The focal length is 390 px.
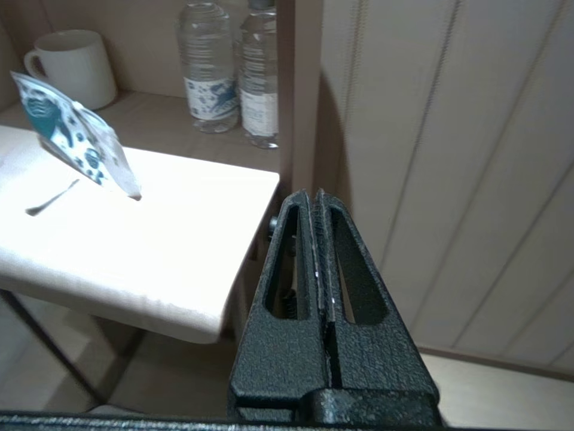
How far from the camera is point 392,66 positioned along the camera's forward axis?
57.2 centimetres

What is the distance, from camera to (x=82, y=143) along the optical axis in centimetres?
50.9

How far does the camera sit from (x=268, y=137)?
59.6 cm

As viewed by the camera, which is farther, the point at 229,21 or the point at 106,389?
the point at 106,389

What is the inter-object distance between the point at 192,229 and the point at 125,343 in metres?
0.999

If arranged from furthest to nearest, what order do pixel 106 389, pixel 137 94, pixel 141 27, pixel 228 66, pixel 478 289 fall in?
pixel 106 389, pixel 478 289, pixel 137 94, pixel 141 27, pixel 228 66

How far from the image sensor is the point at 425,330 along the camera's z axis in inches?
45.18

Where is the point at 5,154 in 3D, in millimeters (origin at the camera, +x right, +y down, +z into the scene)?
(-419, -90, 563)

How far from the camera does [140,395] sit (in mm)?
1174

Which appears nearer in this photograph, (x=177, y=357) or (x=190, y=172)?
(x=190, y=172)

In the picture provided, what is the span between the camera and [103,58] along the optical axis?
0.654 meters

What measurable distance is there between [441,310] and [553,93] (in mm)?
654

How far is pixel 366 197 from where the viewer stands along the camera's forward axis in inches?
31.03

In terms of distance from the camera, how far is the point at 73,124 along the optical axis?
0.496 metres

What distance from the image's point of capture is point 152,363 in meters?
1.248

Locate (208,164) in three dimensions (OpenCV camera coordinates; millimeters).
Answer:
(-116, -76, 575)

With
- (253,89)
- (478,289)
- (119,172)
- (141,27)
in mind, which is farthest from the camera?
(478,289)

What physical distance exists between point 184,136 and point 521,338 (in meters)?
1.010

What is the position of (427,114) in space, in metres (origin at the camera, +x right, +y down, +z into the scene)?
(0.223, -0.160, 0.616)

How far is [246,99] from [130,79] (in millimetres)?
310

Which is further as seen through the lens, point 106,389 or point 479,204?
point 106,389

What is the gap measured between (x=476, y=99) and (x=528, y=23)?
0.377 feet

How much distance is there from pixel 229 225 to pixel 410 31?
0.360 meters
